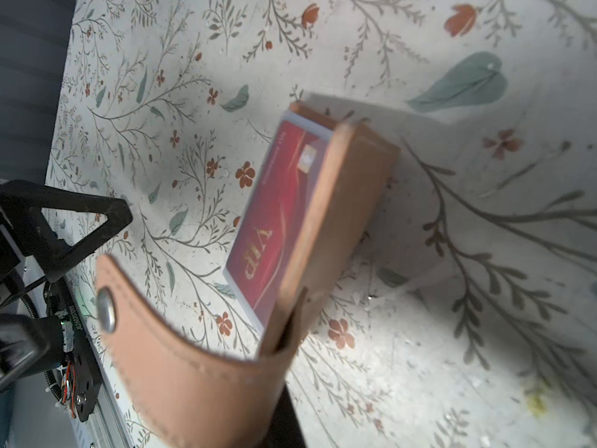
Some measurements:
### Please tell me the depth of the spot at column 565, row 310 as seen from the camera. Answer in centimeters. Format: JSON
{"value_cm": 11.3}

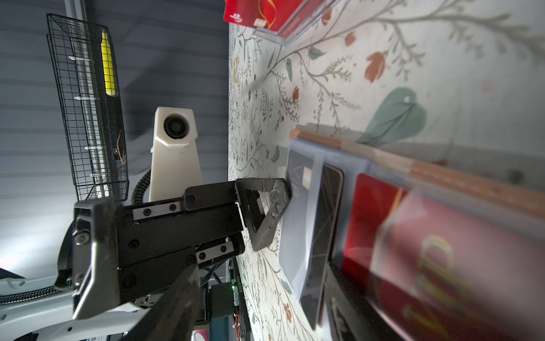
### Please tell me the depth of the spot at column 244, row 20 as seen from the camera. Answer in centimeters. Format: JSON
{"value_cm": 14.3}

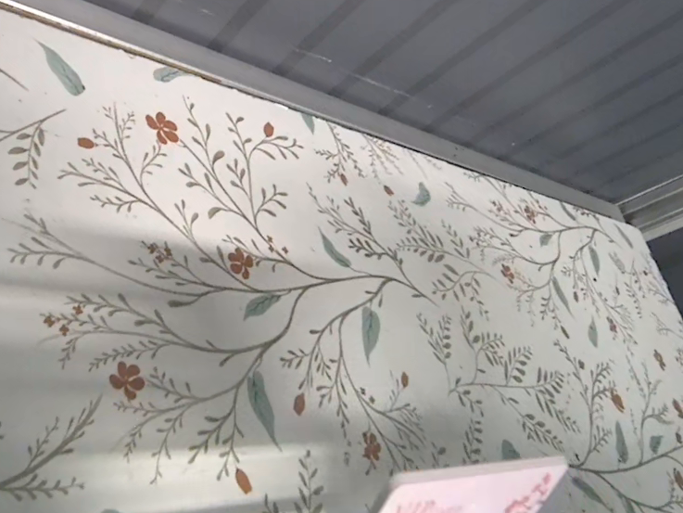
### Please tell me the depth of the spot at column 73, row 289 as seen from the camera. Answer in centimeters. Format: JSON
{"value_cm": 23.6}

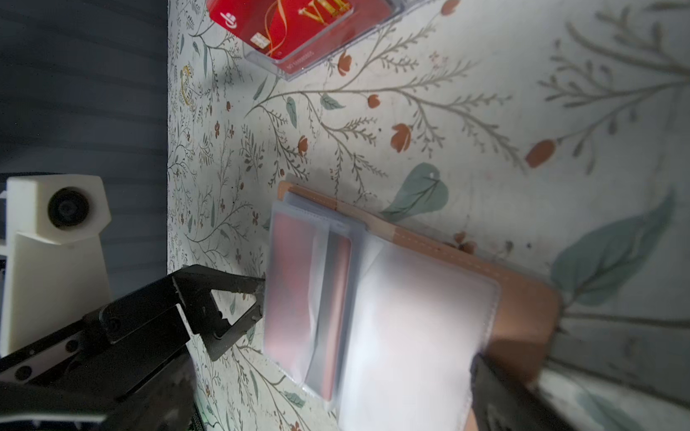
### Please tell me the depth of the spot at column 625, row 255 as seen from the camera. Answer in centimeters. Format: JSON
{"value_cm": 7.4}

